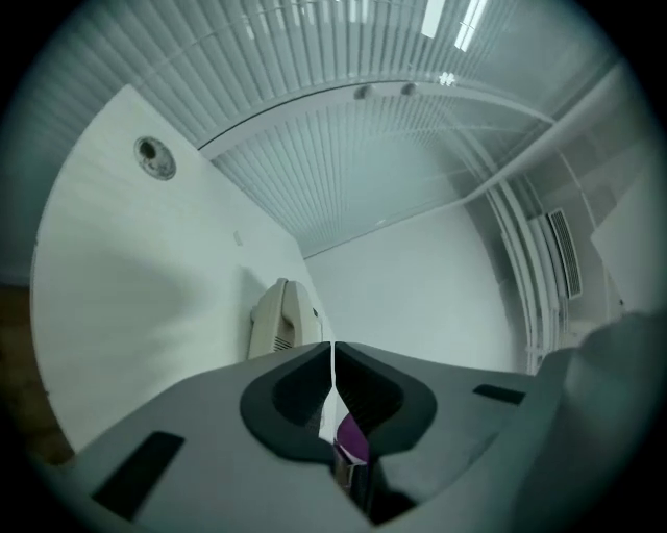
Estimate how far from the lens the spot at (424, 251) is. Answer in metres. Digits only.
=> 1.33
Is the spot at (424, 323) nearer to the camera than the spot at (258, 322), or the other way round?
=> spot at (258, 322)
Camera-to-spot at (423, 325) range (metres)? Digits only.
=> 1.31
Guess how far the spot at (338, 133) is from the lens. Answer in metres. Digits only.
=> 0.32
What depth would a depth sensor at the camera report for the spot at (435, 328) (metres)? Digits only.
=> 1.31
